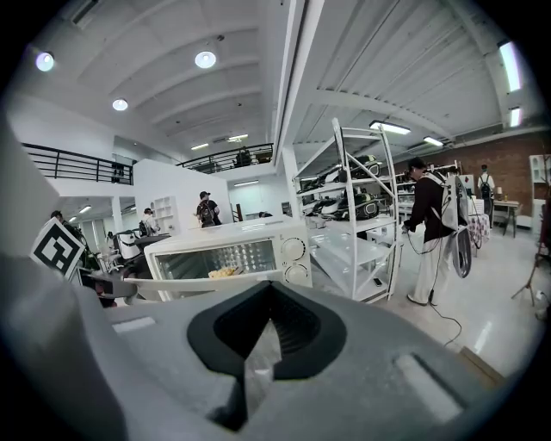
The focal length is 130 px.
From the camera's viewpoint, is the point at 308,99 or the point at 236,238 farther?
the point at 308,99

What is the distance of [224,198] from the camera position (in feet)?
12.254

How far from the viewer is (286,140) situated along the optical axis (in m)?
2.493

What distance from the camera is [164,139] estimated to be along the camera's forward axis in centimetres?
475.5

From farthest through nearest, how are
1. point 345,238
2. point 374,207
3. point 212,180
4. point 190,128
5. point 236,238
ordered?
point 190,128
point 212,180
point 345,238
point 374,207
point 236,238

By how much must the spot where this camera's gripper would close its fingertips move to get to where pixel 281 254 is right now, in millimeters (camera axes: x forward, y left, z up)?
(170, -23, -27)

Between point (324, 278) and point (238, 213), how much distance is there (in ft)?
16.261

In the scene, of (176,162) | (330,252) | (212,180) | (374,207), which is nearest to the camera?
(374,207)

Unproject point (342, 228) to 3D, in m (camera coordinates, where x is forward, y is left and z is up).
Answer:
(1.193, -0.672, -0.109)

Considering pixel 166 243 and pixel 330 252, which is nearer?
pixel 166 243

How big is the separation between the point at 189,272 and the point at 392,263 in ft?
5.995

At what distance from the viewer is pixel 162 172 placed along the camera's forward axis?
336.6cm

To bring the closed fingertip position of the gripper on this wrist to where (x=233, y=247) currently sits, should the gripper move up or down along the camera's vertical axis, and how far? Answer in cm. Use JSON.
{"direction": "down", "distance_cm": 6.9}

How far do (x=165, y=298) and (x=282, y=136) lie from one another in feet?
9.899

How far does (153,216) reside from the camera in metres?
3.425

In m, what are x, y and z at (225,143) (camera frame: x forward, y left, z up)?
(6.733, 2.840, 4.327)

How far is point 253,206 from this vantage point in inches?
225.44

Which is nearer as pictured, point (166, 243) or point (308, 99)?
point (166, 243)

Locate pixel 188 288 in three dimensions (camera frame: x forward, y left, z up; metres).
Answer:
(0.179, 0.142, -0.120)

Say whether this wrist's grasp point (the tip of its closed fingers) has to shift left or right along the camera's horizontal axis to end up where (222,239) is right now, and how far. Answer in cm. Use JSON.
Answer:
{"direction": "left", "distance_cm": 10.2}

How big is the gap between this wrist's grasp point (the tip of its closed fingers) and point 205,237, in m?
0.239

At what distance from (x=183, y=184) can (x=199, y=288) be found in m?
4.431

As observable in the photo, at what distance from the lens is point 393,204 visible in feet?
3.372

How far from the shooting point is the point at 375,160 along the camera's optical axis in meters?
0.998

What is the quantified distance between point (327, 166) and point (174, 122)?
21.932ft

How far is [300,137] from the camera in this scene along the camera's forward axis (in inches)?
112.87

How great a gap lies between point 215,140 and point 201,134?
97.4cm
